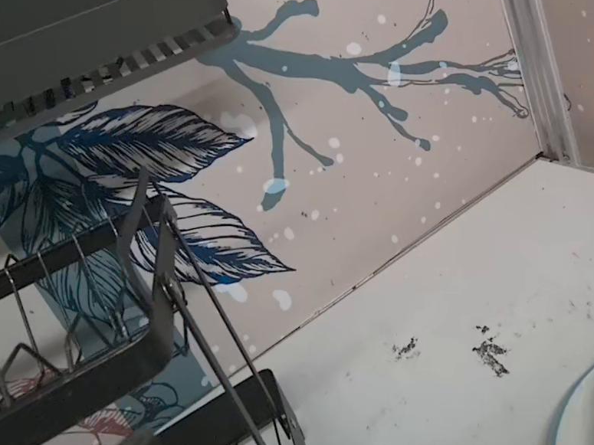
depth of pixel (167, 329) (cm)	24.0
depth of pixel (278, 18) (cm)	59.8
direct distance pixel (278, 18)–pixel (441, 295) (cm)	35.0
